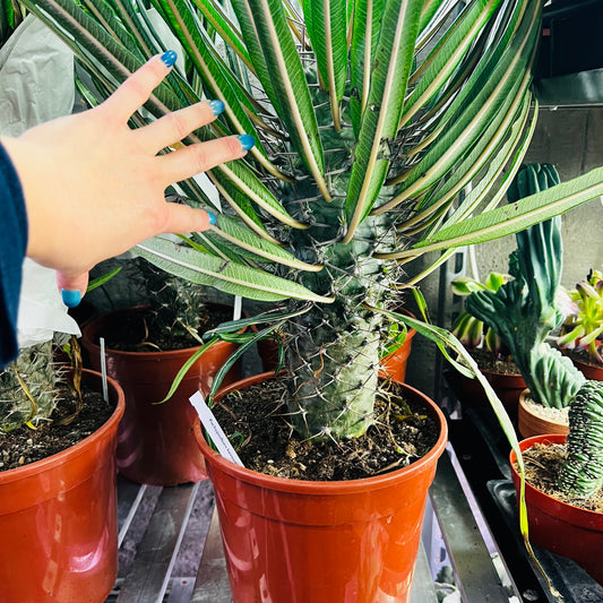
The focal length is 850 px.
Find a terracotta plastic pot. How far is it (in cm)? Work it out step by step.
Location: (152, 421)
Opposite edges: (138, 308), (174, 484)
Size in the image = √((174 - 138)² + (484 - 308)²) = 180 px
Real size ≈ 23.4 cm
Depth = focal length × real size / size in the image = 850 × 23.4 / 180 = 110.5 cm
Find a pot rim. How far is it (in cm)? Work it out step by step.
Location: (325, 484)
Opposite edges: (205, 457), (440, 455)
Size in the image = √((440 - 205)² + (457 - 455)²) = 235 px
Real size ≈ 20.5 cm
Depth = focal length × real size / size in the image = 850 × 20.5 / 235 = 74.1 cm
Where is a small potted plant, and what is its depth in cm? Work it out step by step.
Location: (533, 313)
Opposite edges: (524, 166), (540, 431)
Size in the image = √((540 - 524)² + (431 - 166)²) = 265 px
Real size ≈ 31.5 cm
Depth = focal length × real size / size in the image = 850 × 31.5 / 265 = 101.0 cm
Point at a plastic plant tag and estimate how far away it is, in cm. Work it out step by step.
Location: (214, 429)
Opposite edges: (192, 395), (240, 466)
Size in the image = √((240 - 192)² + (466 - 395)²) = 86 px
Real size ≈ 7.9 cm
Depth = focal length × real size / size in the image = 850 × 7.9 / 86 = 78.1 cm
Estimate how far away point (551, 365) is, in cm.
99.6
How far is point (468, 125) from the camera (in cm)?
72.2
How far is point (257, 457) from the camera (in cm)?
82.4
